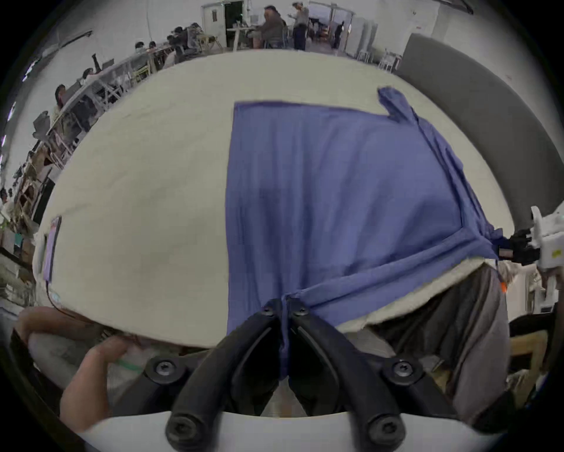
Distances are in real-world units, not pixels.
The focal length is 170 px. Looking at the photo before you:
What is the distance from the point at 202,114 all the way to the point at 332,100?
0.962ft

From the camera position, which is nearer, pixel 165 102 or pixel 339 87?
pixel 165 102

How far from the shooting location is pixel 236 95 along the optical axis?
303 mm

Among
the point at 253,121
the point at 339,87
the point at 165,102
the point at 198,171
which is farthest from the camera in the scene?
the point at 339,87

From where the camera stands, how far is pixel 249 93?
0.306m

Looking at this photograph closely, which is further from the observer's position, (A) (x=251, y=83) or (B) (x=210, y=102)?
(A) (x=251, y=83)

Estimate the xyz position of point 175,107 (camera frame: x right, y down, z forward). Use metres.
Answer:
(-0.261, -0.292, 0.287)

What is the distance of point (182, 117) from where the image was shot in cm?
26.0

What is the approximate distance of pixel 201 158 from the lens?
8.22 inches

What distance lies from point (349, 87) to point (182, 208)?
0.558m

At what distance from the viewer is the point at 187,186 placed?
0.624 ft

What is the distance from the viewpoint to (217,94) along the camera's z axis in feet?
1.009

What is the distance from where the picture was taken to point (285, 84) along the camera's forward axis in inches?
13.54

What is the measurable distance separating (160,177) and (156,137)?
12.8 centimetres

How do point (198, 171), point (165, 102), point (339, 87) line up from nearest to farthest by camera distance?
1. point (198, 171)
2. point (165, 102)
3. point (339, 87)

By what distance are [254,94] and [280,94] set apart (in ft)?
0.195

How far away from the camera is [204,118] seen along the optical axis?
256 mm

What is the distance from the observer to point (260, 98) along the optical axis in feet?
0.965

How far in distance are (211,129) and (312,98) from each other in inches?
9.37

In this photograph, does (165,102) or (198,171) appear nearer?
(198,171)

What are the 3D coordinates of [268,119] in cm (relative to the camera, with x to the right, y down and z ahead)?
(-2.3, -18.3, 25.0)

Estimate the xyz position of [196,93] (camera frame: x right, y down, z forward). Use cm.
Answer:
(-23.3, -36.2, 32.0)

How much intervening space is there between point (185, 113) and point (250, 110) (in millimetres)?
161
